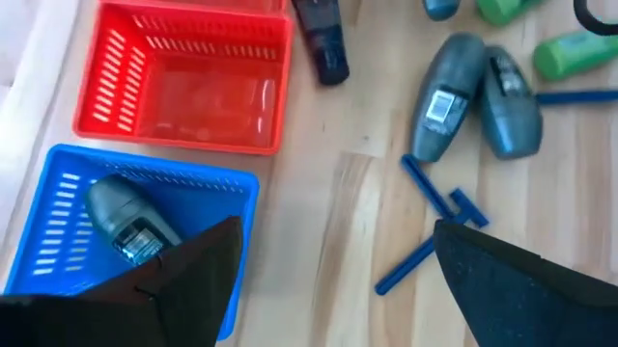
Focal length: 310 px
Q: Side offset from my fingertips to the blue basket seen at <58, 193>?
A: 20 centimeters left, more or less.
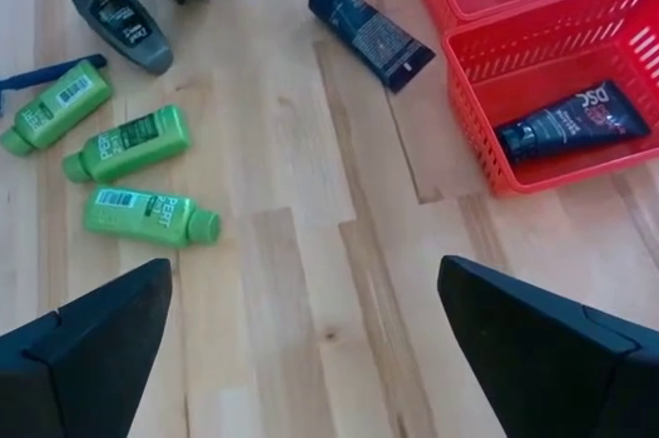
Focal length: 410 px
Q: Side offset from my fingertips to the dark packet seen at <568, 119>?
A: 18 centimeters right, more or less.
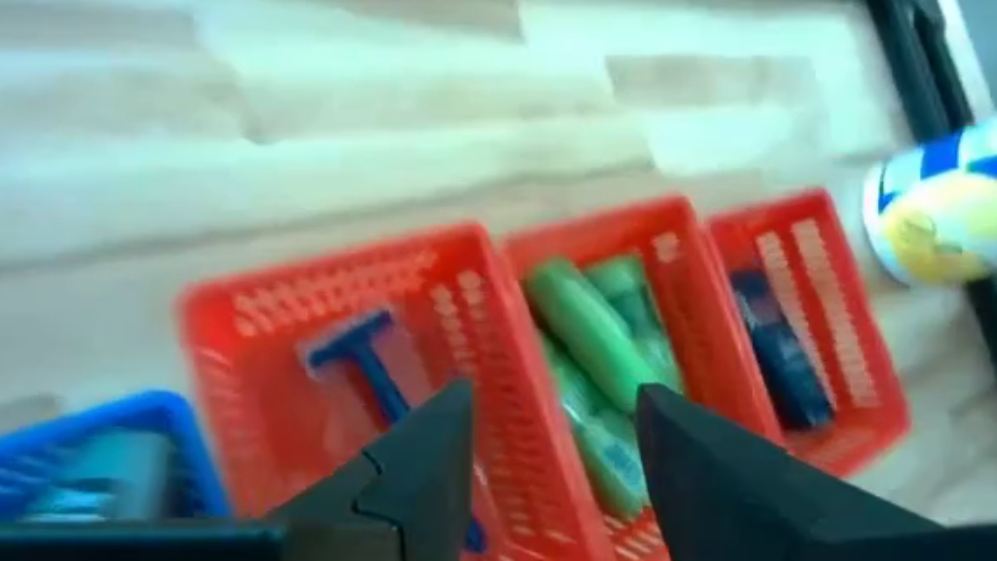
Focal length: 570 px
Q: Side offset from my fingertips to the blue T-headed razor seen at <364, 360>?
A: 8 centimeters left, more or less.
